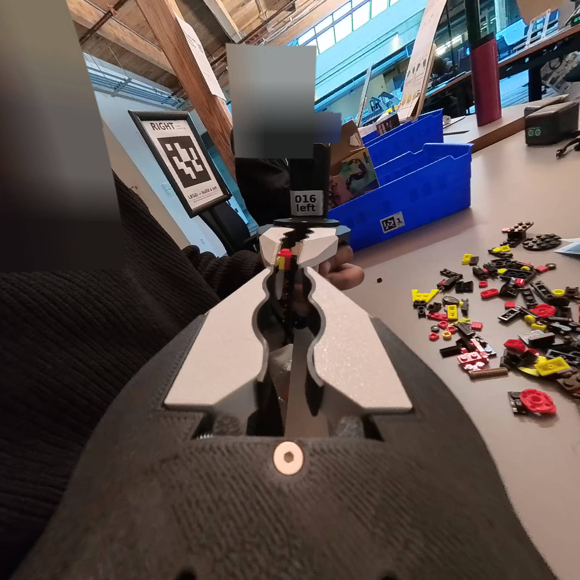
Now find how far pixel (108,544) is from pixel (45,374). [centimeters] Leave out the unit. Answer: 21.8
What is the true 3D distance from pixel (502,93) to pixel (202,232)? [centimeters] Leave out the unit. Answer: 540.2
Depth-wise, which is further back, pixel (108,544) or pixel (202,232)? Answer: pixel (202,232)
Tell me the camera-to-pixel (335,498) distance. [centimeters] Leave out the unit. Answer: 4.4
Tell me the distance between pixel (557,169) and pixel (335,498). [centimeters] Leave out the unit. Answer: 61.8
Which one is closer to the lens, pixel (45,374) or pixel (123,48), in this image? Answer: pixel (45,374)
